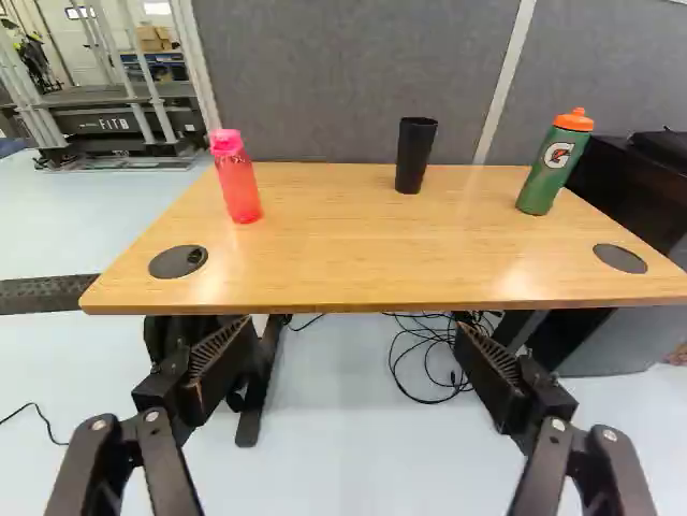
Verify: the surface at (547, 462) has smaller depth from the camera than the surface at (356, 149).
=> yes
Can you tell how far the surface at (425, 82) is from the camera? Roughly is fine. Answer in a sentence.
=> Seen from the camera, the surface at (425, 82) lies at a depth of 728 mm.
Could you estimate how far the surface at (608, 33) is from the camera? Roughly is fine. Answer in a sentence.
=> The surface at (608, 33) is at a depth of 648 mm.
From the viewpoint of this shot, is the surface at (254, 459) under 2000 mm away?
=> yes
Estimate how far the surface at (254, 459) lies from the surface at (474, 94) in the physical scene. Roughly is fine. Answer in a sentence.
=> The actual distance between the surface at (474, 94) and the surface at (254, 459) is close to 1312 mm.
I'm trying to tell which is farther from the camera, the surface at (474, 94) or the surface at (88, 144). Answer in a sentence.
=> Of the surface at (474, 94) and the surface at (88, 144), the one farther from the camera is the surface at (88, 144).
